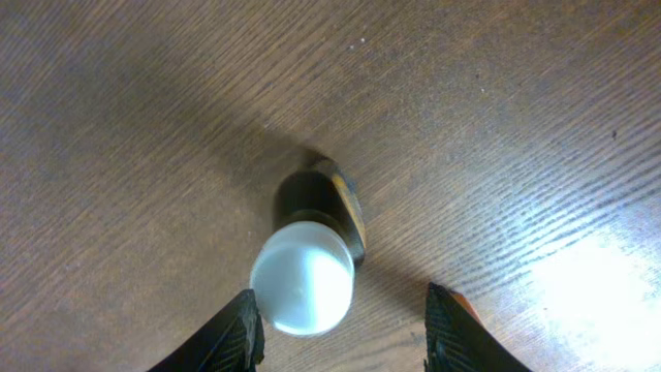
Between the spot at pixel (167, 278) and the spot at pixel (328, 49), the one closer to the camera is the spot at pixel (328, 49).
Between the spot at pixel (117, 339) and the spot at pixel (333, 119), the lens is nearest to the spot at pixel (333, 119).
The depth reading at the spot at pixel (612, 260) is 19.9 centimeters.
